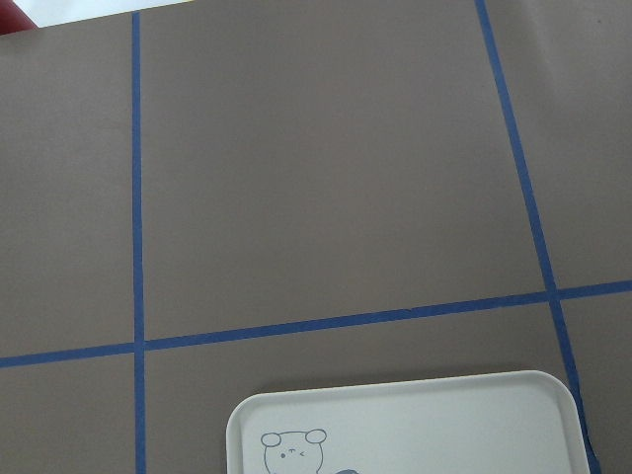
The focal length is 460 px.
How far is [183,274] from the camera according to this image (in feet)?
1.541

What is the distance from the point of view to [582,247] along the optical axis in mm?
439

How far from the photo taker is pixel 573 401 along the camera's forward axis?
1.306 ft

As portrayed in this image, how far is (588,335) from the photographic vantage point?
0.419m

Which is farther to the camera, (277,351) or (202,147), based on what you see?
(202,147)

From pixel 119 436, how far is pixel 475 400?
33.3 centimetres

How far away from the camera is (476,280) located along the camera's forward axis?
44.0 centimetres

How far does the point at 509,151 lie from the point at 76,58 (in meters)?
0.507

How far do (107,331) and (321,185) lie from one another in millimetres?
263

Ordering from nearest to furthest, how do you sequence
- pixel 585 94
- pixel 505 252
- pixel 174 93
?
pixel 505 252
pixel 585 94
pixel 174 93

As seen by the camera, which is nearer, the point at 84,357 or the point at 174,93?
the point at 84,357

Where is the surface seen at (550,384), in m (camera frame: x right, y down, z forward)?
(0.207, 0.128, 0.405)

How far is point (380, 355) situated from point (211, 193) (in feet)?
0.790

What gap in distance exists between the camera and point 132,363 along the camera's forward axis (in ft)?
1.482

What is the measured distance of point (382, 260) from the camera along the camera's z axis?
454mm

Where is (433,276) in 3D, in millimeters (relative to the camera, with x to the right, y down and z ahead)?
(113, 35, 445)

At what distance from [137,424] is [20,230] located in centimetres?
24.8

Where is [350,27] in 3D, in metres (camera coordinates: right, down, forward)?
(0.038, -0.242, 0.523)

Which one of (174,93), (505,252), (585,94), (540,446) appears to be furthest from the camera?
(174,93)

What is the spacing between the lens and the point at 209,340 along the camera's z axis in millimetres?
451

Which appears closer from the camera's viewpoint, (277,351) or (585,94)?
(277,351)

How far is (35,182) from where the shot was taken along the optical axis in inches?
20.15

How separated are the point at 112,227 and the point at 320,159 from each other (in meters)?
0.233
